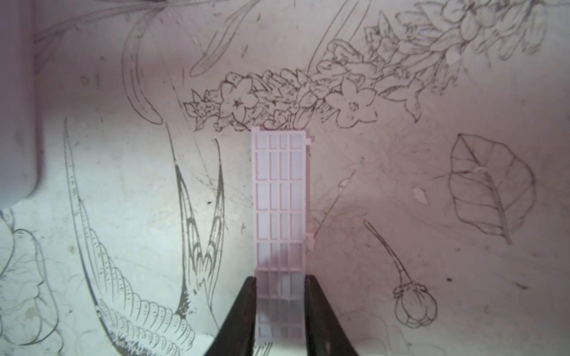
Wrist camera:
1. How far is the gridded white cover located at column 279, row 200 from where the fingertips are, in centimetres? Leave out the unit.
4
